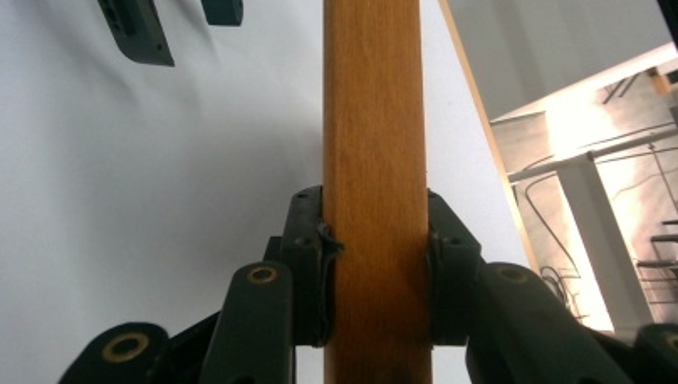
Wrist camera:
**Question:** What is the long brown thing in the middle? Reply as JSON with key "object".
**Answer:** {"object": "wooden bar"}

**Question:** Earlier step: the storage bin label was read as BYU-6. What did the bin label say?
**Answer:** BYU-6

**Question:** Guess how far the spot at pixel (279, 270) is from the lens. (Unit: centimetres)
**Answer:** 7.4

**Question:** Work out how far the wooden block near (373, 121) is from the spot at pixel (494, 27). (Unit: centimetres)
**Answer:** 184.8

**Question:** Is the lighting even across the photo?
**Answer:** No, the floor at the right is brightly lit and washed out, while the gripper is dark.

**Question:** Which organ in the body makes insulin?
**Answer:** The pancreas

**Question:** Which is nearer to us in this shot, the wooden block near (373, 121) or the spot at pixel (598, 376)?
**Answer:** spot at pixel (598, 376)

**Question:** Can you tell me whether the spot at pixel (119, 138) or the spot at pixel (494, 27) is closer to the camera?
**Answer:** spot at pixel (119, 138)

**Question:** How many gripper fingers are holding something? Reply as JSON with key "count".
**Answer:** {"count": 2}

